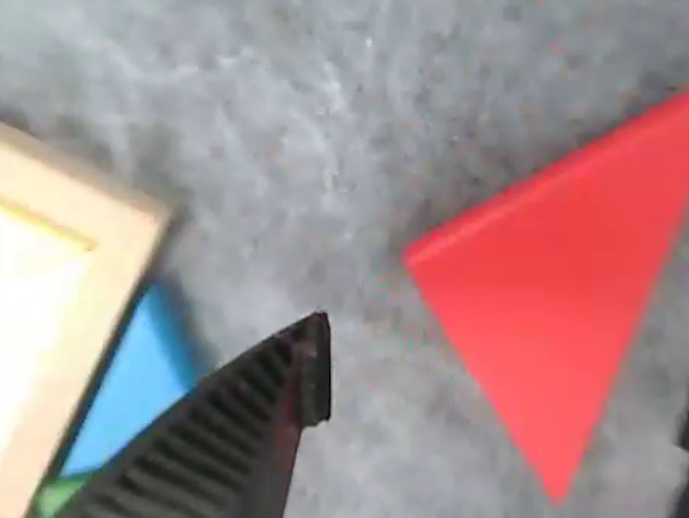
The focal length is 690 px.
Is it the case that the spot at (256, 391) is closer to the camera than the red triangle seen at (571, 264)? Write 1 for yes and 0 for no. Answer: 1
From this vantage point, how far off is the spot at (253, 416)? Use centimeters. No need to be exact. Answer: 10 cm
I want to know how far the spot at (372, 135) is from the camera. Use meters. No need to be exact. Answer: 0.13 m
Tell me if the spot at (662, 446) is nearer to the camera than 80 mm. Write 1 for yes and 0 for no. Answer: 0
